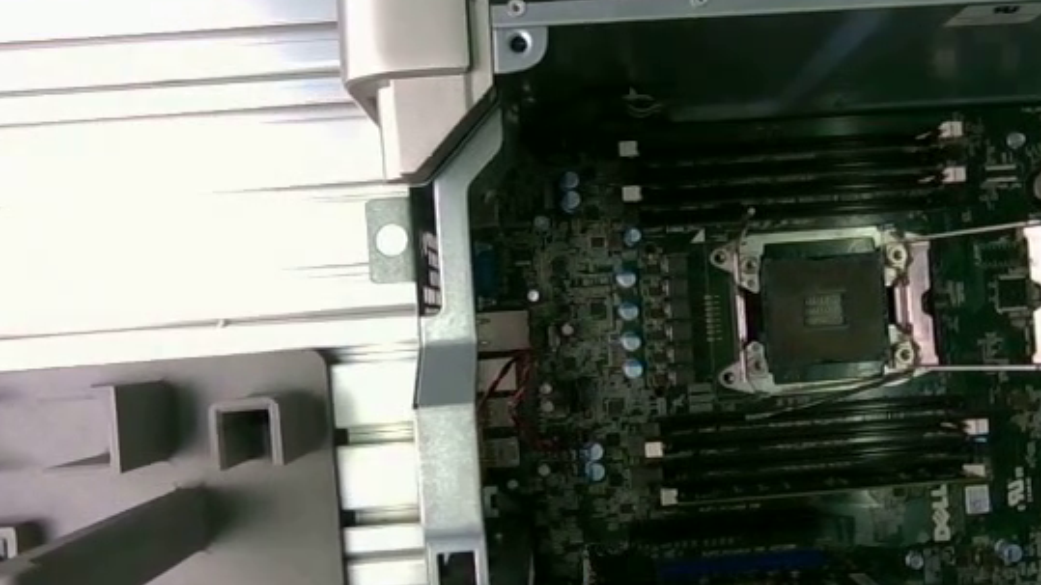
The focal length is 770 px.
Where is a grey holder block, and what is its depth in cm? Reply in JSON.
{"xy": [143, 431], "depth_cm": 34.2}
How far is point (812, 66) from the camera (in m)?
0.286
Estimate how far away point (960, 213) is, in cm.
36.1
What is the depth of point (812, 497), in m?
0.357
